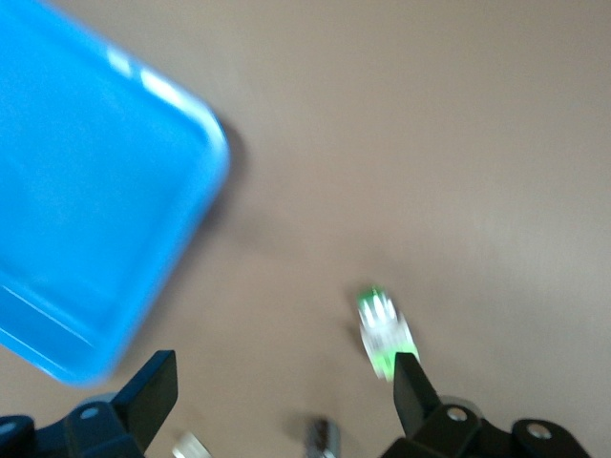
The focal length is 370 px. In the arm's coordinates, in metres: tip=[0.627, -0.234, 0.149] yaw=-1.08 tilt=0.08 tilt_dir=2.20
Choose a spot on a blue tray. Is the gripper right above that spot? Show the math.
Blue tray: pixel (115, 157)
Spot straight below the gripper: (310, 287)
Error right in the image ≈ -0.164 m
Error up in the image ≈ 0.115 m
Image right, in the arm's axes = (cos(yaw), sin(yaw)) = (cos(-1.08), sin(-1.08)) = (0.471, -0.882)
Image up, in the arm's axes = (-sin(yaw), cos(yaw)) = (0.882, 0.471)
Move = error right · image right + error up · image up = -0.164 · (0.471, -0.882) + 0.115 · (0.882, 0.471) = (0.024, 0.199) m
Goal = tip + move = (0.627, -0.234) + (0.024, 0.199) = (0.651, -0.035) m
Length of the move = √(0.024² + 0.199²) = 0.200 m
Lined up (within 0.02 m)? 0.200 ≥ 0.02, so no
